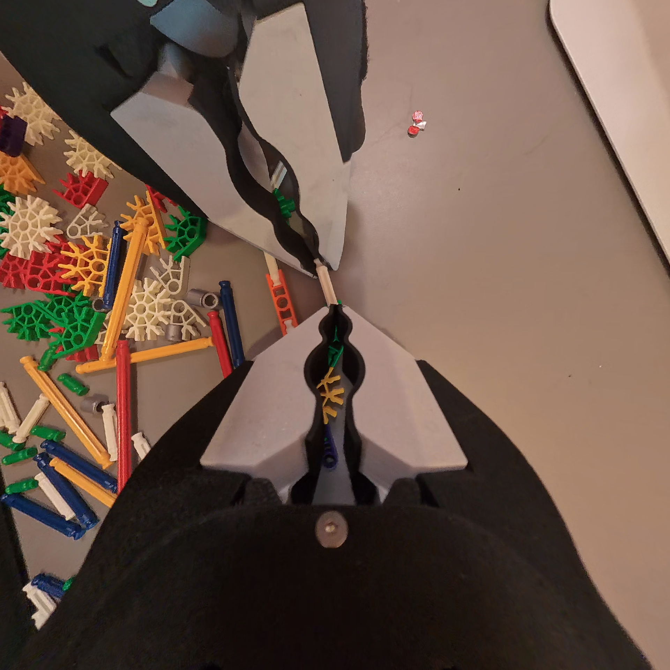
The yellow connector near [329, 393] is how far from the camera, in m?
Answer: Approximately 0.158m.
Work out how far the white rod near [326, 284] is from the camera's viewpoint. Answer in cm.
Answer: Approximately 15.3cm.
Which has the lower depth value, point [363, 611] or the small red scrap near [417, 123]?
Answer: Point [363, 611].
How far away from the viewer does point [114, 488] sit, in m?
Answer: Approximately 0.165m.
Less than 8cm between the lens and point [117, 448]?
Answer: No.
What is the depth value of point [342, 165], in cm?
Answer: Approximately 10.2cm.
